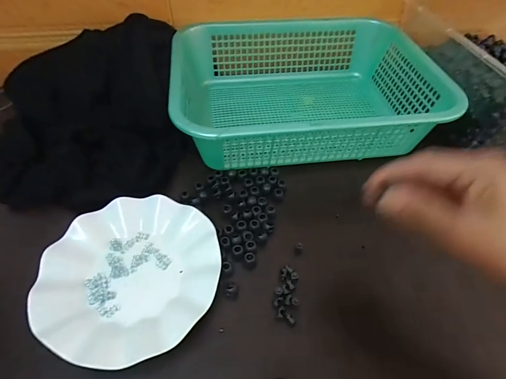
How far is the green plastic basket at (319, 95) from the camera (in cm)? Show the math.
Edges: (167, 110), (461, 88)
Actual size ≈ 46.8 cm
Apparent size = sqrt((461 - 167)^2 + (110 - 88)^2) = 295 px
Focal length ≈ 310 px
Distance = focal length * actual size / apparent size = 310 * 46.8 / 295 = 49.2 cm
